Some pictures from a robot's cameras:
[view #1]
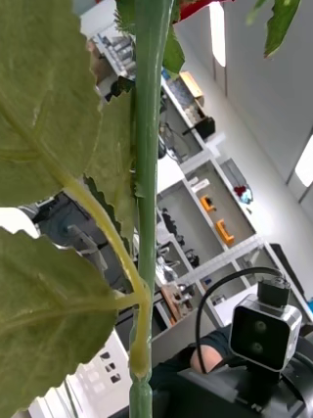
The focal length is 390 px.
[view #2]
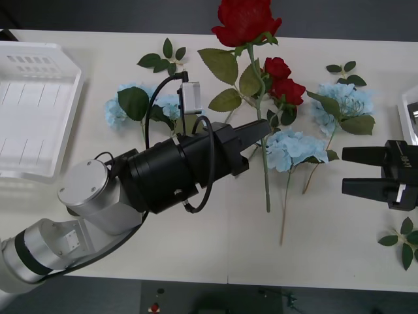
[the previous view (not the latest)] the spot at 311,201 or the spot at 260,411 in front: spot at 260,411
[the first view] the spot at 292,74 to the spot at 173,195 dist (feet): 8.1
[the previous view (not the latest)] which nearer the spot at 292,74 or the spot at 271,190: spot at 292,74
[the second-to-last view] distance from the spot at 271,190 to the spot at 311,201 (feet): 2.0
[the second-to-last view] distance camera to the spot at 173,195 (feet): 19.5
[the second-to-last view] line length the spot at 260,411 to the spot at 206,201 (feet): 18.3
